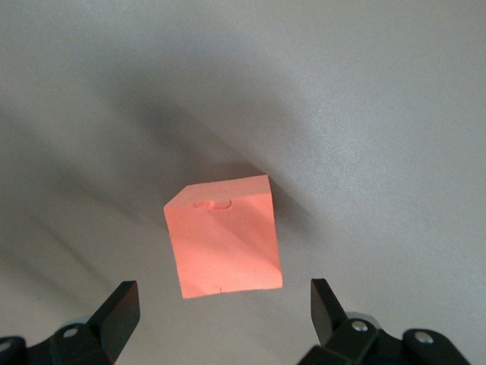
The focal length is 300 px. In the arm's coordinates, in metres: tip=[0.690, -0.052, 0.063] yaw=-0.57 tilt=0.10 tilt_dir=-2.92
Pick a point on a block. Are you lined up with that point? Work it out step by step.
Block: pixel (225, 239)
Going straight down, the gripper lands at: (227, 283)
Error right in the picture: about -0.001 m
Error up in the picture: about 0.028 m
Picture right, in the arm's axes = (cos(yaw), sin(yaw)) = (cos(-0.57), sin(-0.57)) = (0.842, -0.540)
Picture up, in the arm's axes = (-sin(yaw), cos(yaw)) = (0.540, 0.842)
Move = error right * picture right + error up * picture up = -0.001 * (0.842, -0.540) + 0.028 * (0.540, 0.842) = (0.014, 0.024) m
New position = tip + move = (0.690, -0.052) + (0.014, 0.024) = (0.704, -0.028) m
Distance to move = sqrt(0.014^2 + 0.024^2) = 0.028 m
Lined up (within 0.02 m)? 0.028 >= 0.02, so no
